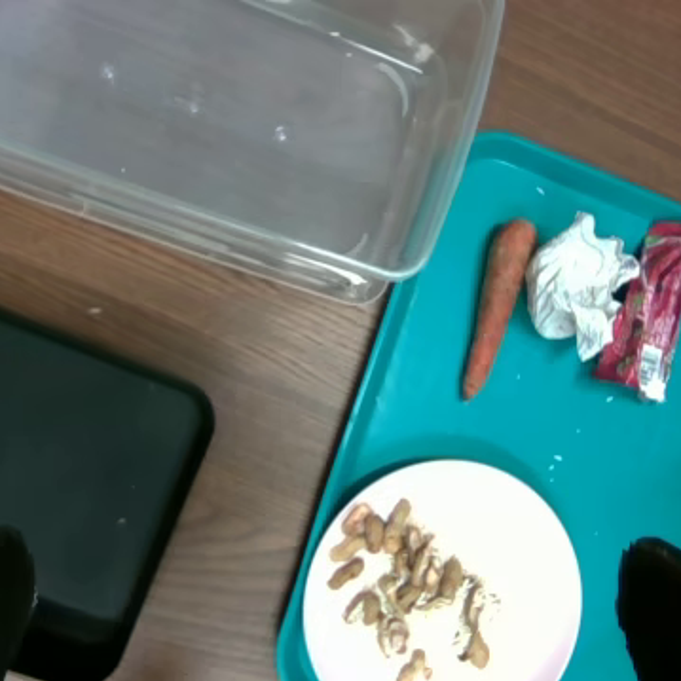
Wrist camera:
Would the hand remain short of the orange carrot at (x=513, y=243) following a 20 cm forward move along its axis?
Yes
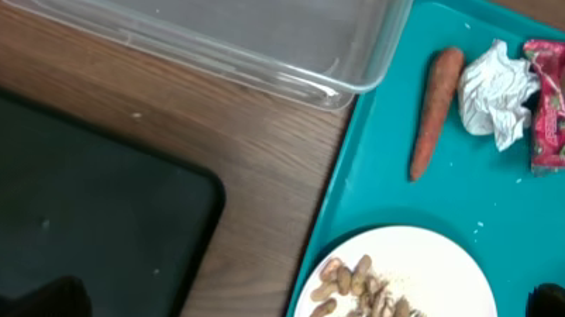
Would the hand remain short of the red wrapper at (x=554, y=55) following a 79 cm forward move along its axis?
No
